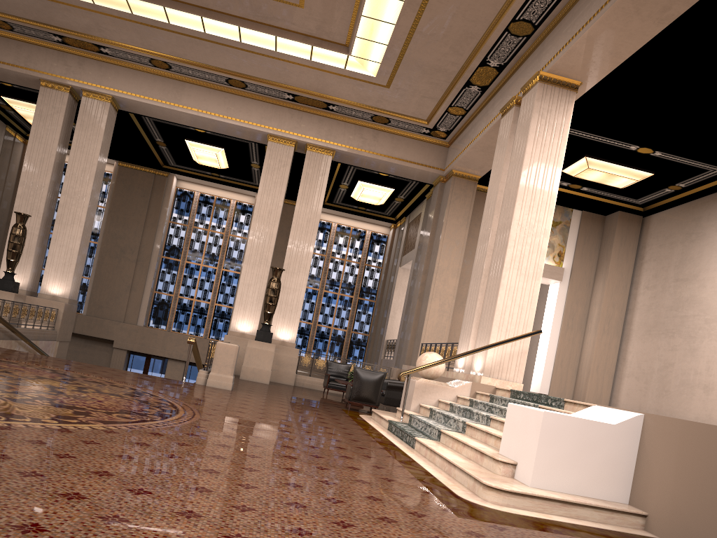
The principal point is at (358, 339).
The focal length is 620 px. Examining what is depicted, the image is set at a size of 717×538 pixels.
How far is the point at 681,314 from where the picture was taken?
1459cm

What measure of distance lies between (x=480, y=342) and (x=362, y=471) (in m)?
5.93

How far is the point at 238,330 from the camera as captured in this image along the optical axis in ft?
52.8

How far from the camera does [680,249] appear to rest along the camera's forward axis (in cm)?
1513

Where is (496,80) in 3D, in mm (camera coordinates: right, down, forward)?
(2883, -5396, 12861)

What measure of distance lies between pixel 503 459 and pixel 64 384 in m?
5.07

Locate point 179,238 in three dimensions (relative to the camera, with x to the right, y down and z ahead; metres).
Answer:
(-6.69, -3.79, 23.08)

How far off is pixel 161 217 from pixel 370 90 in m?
10.9

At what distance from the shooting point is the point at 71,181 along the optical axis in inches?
613

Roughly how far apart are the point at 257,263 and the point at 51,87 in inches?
264

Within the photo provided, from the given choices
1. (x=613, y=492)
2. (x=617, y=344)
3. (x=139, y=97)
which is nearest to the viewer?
(x=613, y=492)

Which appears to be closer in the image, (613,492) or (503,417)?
(613,492)

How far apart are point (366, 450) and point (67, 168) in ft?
42.1

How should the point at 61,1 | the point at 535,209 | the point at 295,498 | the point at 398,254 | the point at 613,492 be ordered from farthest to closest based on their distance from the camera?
the point at 398,254 > the point at 61,1 > the point at 535,209 > the point at 613,492 > the point at 295,498

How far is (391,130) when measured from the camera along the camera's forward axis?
16.5 metres

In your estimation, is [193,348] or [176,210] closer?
[193,348]

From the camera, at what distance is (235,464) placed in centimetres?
458

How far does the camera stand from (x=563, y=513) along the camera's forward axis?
16.6 ft

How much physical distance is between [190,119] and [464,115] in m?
7.15

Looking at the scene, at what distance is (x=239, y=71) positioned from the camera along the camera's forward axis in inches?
591

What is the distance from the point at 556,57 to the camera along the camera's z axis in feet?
33.1

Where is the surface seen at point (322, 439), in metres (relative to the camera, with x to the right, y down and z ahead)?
(-0.40, 1.11, 6.85)

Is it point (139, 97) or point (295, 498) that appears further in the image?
point (139, 97)
